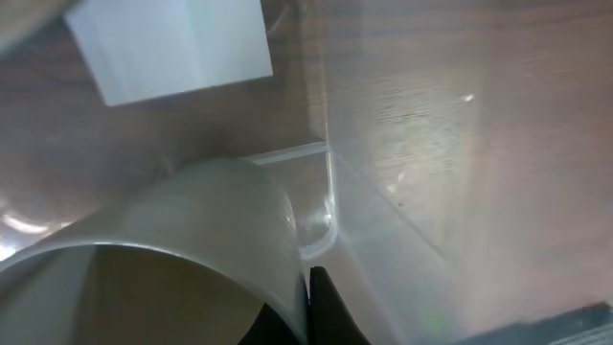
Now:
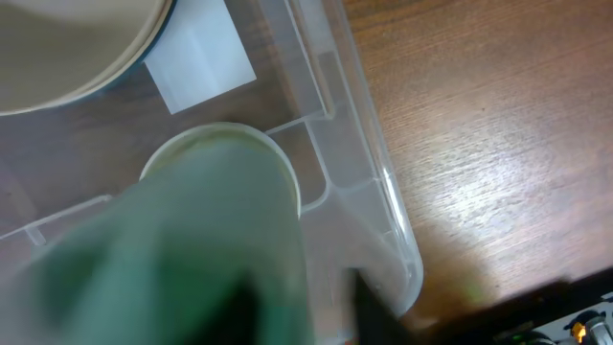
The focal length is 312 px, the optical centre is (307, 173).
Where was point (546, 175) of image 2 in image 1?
[557, 237]
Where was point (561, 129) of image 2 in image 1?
[595, 195]
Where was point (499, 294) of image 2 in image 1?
[465, 335]
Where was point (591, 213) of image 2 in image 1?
[575, 272]
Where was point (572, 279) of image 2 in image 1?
[530, 323]
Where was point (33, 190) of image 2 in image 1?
out of view
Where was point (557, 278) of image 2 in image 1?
[519, 322]
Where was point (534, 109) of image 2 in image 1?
[583, 171]
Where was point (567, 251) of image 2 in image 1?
[538, 302]
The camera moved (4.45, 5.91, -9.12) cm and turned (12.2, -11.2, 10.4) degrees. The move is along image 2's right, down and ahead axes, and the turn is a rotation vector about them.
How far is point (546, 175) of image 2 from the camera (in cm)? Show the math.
Match in image 1: (557, 237)
Lens distortion: small
Without the rotation = (557, 237) rotated by (-12.2, 11.2, -10.4) degrees = (717, 265)
Disparity in x = 717 - 546 = 171 px
Pixels from centre = 717 - 307 = 410 px
Depth = (focal length * move right - pixels from centre * move ahead) / disparity = (312 * 4.45 - 410 * (-9.12)) / 171 = (1388.4 - (-3739.2)) / 171 = 5127.6 / 171 = 30.0 cm
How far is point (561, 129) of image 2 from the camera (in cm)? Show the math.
Match in image 1: (595, 195)
Lens distortion: small
Without the rotation = (595, 195) rotated by (-12.2, 11.2, -10.4) degrees = (750, 203)
Disparity in x = 750 - 561 = 189 px
Pixels from centre = 750 - 307 = 443 px
Depth = (focal length * move right - pixels from centre * move ahead) / disparity = (312 * 4.45 - 443 * (-9.12)) / 189 = (1388.4 - (-4040.16)) / 189 = 5428.56 / 189 = 28.7 cm
